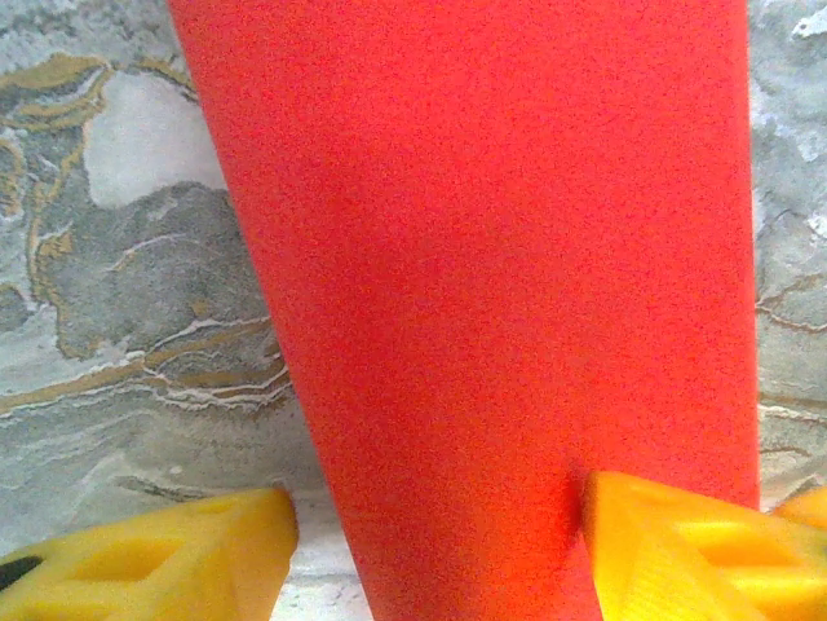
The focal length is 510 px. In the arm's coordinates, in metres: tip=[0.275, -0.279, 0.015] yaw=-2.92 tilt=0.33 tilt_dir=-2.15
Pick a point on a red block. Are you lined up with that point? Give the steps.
Red block: pixel (492, 194)
Spot straight below the gripper: (427, 502)
Offset right in the picture ≈ 0.011 m
Offset up in the picture ≈ 0.055 m
Picture right, in the arm's axes = (cos(yaw), sin(yaw)) = (cos(-2.92), sin(-2.92)) = (-0.976, -0.220)
Picture up, in the arm's axes = (-sin(yaw), cos(yaw)) = (0.220, -0.976)
Move = offset right · picture right + offset up · picture up = 0.011 · (-0.976, -0.220) + 0.055 · (0.220, -0.976) = (0.001, -0.056) m
Target = tip + move = (0.275, -0.279) + (0.001, -0.056) = (0.276, -0.335) m
Distance to move = √(0.001² + (-0.056)²) = 0.056 m
Lined up (within 0.02 m)? 0.056 ≥ 0.02, so no
